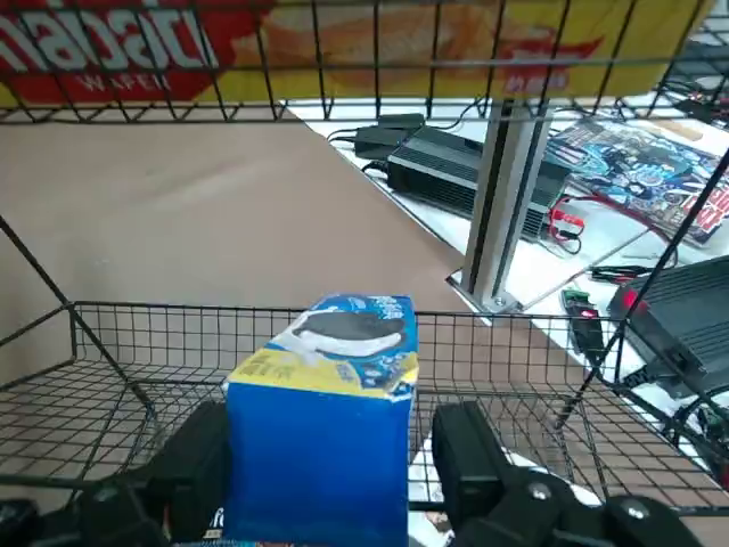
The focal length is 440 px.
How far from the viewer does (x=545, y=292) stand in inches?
21.38

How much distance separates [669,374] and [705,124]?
24.70 inches

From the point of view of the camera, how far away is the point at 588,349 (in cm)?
47.5

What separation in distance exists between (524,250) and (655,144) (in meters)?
0.35

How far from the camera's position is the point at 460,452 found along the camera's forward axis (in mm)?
111

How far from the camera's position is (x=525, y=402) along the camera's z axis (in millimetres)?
430

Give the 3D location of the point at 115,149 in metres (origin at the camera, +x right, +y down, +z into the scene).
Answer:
(-0.463, -0.235, 0.802)

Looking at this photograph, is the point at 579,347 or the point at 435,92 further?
the point at 579,347

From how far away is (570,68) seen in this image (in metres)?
0.10

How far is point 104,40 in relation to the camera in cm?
10.1

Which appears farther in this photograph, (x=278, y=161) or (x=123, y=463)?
(x=278, y=161)

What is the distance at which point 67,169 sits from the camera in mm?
762

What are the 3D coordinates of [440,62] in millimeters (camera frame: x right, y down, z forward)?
(16, -47, 96)

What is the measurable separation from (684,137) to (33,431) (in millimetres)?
1038

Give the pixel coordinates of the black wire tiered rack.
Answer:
[172,341]

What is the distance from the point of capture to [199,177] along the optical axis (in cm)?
73.3

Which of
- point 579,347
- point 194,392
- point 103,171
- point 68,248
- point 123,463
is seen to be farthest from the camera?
point 103,171

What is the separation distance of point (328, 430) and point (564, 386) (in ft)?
1.31
